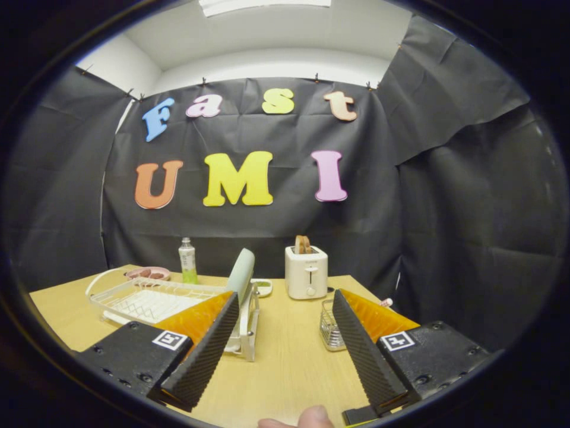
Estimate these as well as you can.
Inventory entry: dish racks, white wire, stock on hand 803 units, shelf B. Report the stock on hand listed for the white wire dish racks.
The stock on hand is 803 units.

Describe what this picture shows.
A fisheye view shows a two-jawed gripper over a wooden table with a dish rack, a bottle and a toaster, in front of black sheeting with colourful letters spelling "Fast UMI".

How much distance separates the camera from the point near (262, 287) in millimeters? Format: JSON
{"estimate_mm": 633}

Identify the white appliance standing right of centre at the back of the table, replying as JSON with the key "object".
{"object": "toaster"}

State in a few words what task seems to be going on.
Tabletop kitchen manipulation with a gripper

